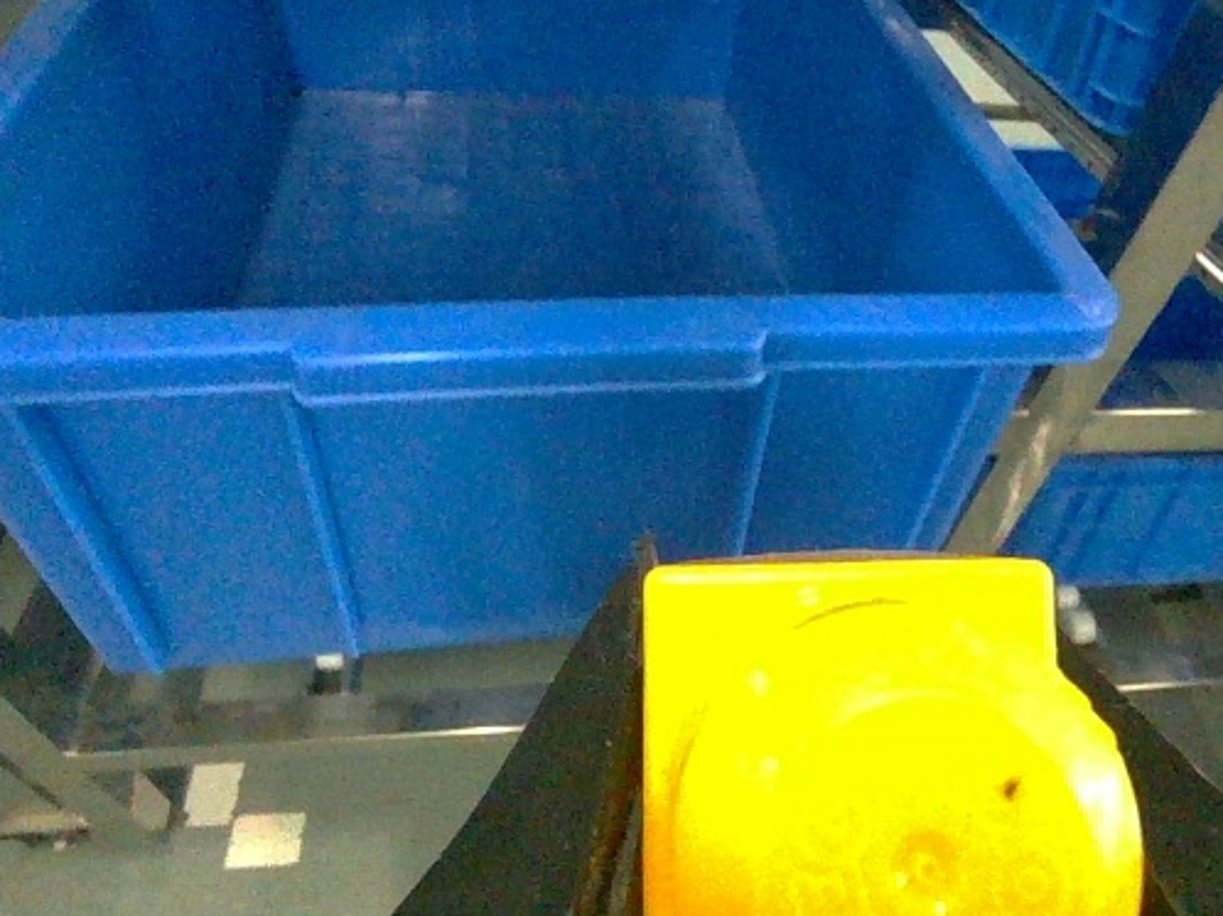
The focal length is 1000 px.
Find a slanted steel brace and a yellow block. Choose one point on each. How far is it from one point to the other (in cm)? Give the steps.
Slanted steel brace: pixel (1187, 168), depth ≈ 41.5 cm
Yellow block: pixel (868, 779), depth ≈ 6.0 cm
Gap across the image ≈ 22.0 cm
Depth gap = 41.5 - 6.0 = 35.5 cm
Total distance = √(gap across the image² + depth gap²) = √(22.0² + 35.5²) = 41.8 cm
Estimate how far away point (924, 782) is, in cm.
6.0
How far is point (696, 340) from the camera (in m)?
0.26
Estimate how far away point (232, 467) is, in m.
0.28
